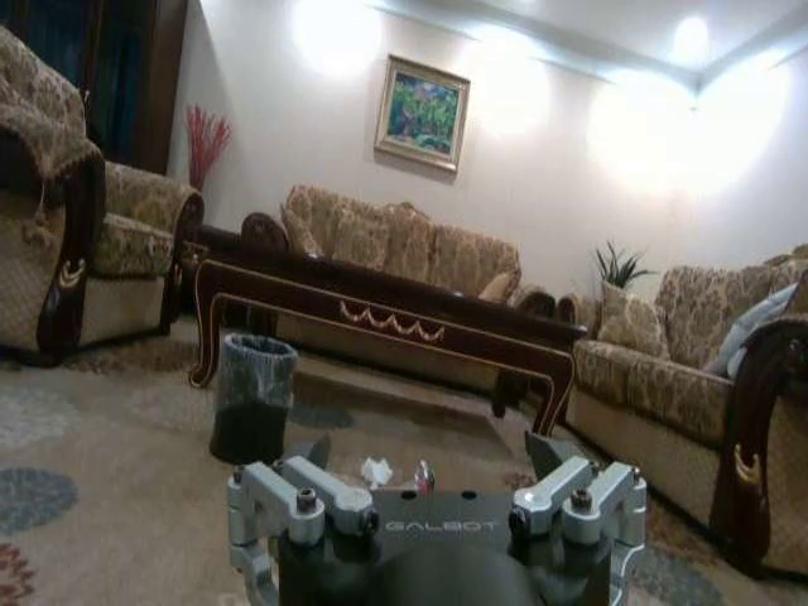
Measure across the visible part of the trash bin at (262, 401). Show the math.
Real size ≈ 21.8 cm
Edge pixels: (216, 396), (291, 405)
Size in pixels = √((291 − 216)² + (405 − 396)²) = 76 px
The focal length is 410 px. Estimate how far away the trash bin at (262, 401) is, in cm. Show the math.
Distance from the camera = focal length × real size ÷ size in pixels = 410 × 21.8 ÷ 76 = 117.6 cm
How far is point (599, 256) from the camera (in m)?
3.813
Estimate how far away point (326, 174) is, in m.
3.680
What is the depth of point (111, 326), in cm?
182.9
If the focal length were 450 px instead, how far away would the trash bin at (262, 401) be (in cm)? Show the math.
Distance from the camera = focal length × real size ÷ size in pixels = 450 × 21.8 ÷ 76 = 129.1 cm
